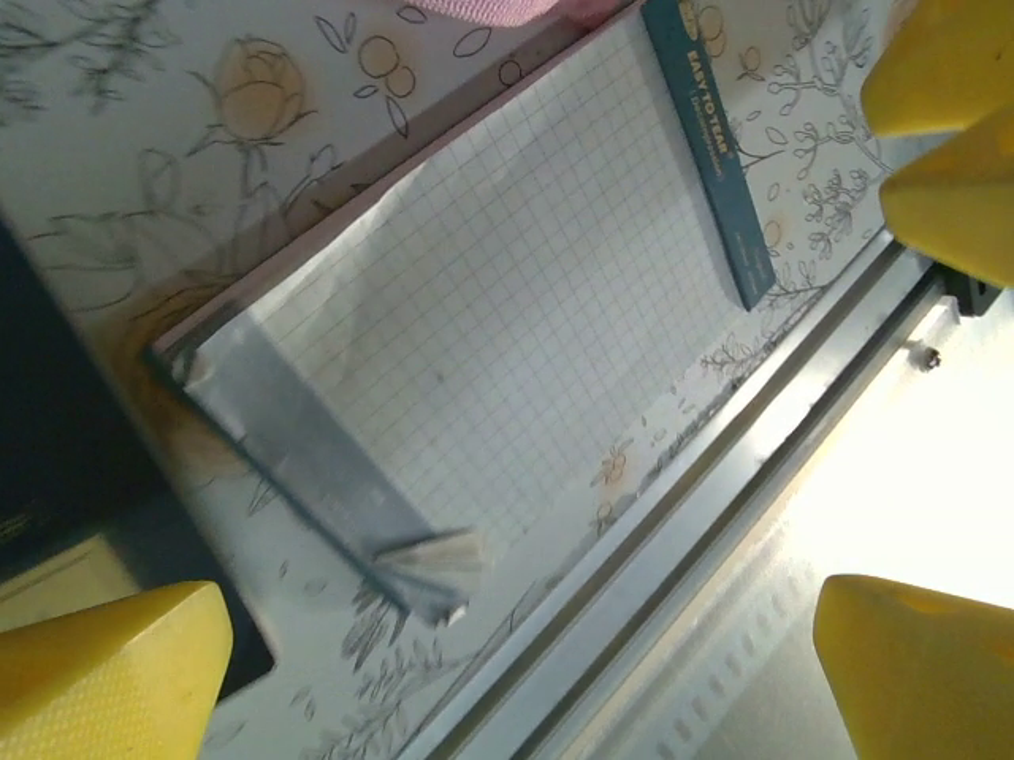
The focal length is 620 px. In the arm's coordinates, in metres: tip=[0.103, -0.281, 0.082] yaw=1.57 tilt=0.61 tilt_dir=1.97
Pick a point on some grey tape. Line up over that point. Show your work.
Grey tape: at (301, 459)
Going straight down, the gripper lands at: (394, 492)
Offset right in the image: about -0.019 m
Offset up in the image: about 0.012 m
Image right, in the arm's axes = (cos(yaw), sin(yaw)) = (cos(1.57), sin(1.57)) = (0.001, 1.000)
Image up, in the arm's axes = (-sin(yaw), cos(yaw)) = (-1.000, 0.001)
Move = offset right * image right + offset up * image up = -0.019 * (0.001, 1.000) + 0.012 * (-1.000, 0.001) = (-0.012, -0.019) m
New position = tip + move = (0.103, -0.281) + (-0.012, -0.019) = (0.091, -0.300) m
Length of the move = sqrt((-0.012)^2 + (-0.019)^2) = 0.022 m
Lined up to begin with (within 0.02 m)? 0.022 >= 0.02, so no
